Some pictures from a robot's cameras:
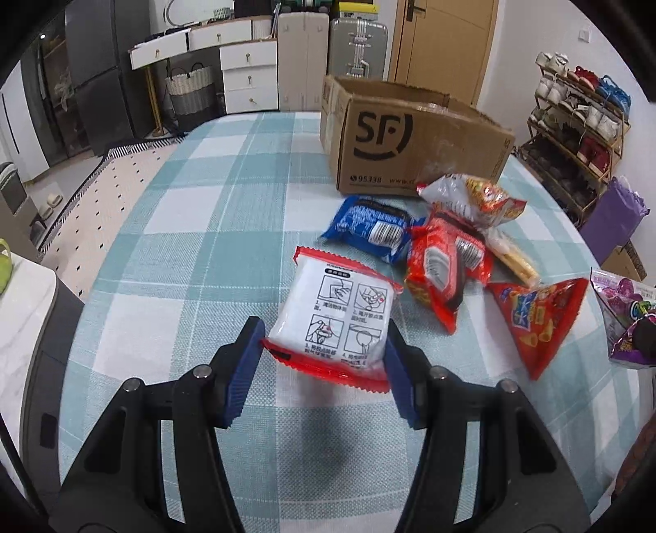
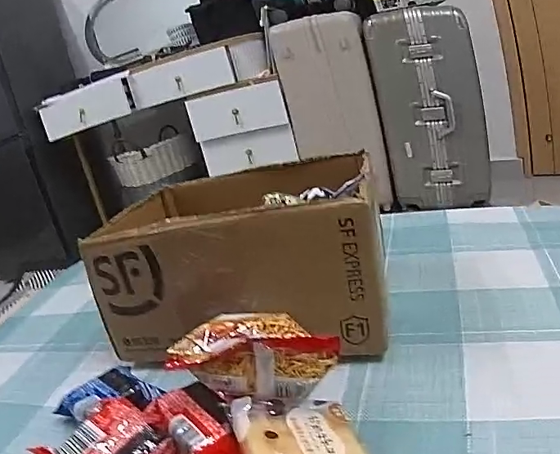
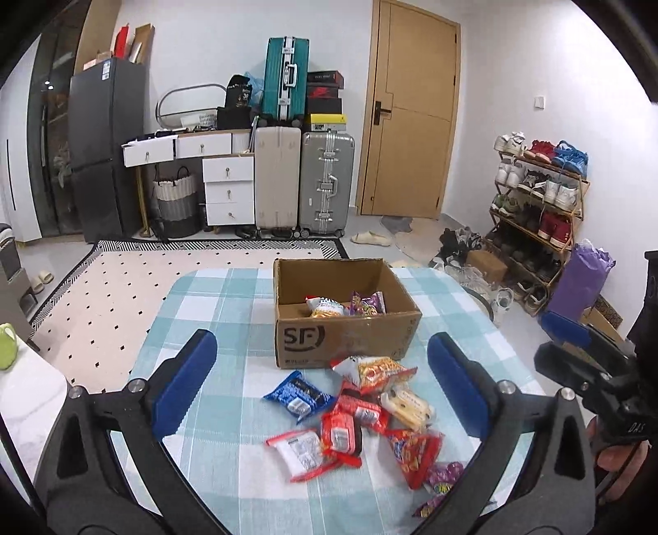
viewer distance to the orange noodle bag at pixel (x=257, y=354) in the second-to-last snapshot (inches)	10.5
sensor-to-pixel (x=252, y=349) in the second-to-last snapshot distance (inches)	10.5
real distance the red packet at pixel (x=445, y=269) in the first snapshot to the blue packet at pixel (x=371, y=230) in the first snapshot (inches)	3.0
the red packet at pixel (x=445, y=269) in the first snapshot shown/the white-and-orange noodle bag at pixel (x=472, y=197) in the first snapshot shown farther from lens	white-and-orange noodle bag
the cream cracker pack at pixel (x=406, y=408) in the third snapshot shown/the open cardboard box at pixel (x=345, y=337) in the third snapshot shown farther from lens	open cardboard box
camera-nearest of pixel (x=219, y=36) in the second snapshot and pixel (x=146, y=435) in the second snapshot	pixel (x=146, y=435) in the second snapshot
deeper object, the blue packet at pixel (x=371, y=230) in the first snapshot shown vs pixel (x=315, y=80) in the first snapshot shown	pixel (x=315, y=80) in the first snapshot shown
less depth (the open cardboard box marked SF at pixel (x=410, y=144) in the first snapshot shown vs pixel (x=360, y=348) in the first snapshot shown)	pixel (x=360, y=348) in the first snapshot shown
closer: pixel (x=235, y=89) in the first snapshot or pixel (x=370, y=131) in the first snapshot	pixel (x=370, y=131) in the first snapshot
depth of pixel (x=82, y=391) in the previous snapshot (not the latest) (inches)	13.4
